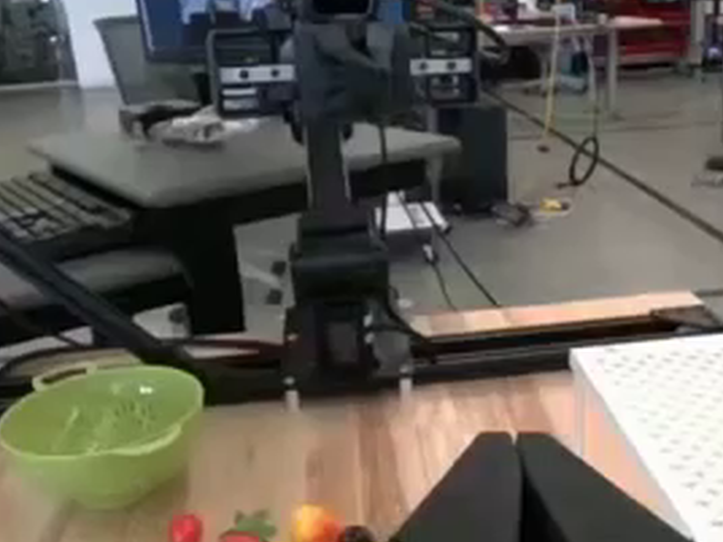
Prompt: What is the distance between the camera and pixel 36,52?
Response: Approximately 197.8 inches

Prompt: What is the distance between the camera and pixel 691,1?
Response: Approximately 211.2 inches

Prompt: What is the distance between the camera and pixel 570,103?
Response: Approximately 240.8 inches

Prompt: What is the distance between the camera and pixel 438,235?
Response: Approximately 156.5 inches

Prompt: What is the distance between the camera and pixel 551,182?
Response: Approximately 189.3 inches

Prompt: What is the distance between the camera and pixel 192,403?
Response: Approximately 27.0 inches

